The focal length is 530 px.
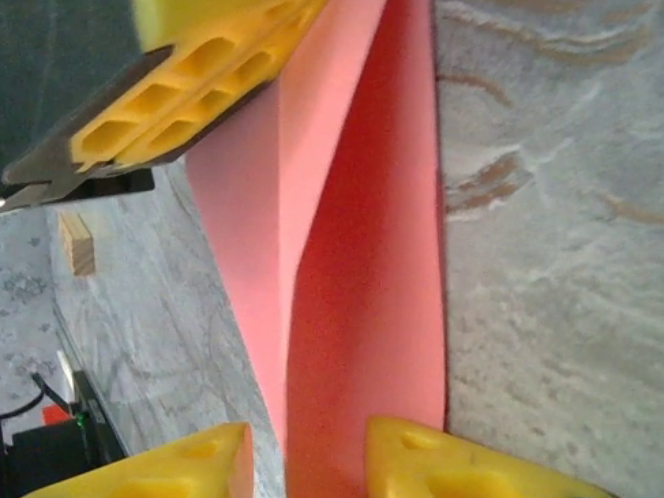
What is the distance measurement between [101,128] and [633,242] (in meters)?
0.09

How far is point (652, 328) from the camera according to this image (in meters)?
0.06

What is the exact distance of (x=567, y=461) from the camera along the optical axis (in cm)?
7.4

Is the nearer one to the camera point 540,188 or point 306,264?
point 540,188

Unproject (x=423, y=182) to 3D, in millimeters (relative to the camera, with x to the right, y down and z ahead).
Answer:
(15, -11, 88)

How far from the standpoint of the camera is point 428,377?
9.3cm

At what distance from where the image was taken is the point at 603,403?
0.225 ft

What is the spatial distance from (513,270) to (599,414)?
0.02m

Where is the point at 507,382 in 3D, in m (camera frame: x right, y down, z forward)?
(0.026, 0.020, 0.080)

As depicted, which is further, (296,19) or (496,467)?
(296,19)

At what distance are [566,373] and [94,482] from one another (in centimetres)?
6.4

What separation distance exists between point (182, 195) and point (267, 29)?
11.0 cm

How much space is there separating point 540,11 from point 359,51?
0.03 meters

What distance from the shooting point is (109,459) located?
383 mm

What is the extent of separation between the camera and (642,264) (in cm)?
6.2

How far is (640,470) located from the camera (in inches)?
2.59

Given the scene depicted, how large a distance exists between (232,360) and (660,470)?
0.427 feet

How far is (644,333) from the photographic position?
6.3 centimetres

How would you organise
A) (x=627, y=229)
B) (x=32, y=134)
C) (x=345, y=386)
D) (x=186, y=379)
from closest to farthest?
(x=627, y=229), (x=32, y=134), (x=345, y=386), (x=186, y=379)

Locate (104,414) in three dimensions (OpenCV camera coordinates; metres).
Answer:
(-0.188, 0.136, 0.429)

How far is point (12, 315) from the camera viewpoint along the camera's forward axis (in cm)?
65.0

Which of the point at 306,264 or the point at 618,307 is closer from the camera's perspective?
the point at 618,307

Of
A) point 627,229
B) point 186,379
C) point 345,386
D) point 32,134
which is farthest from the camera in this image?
point 186,379
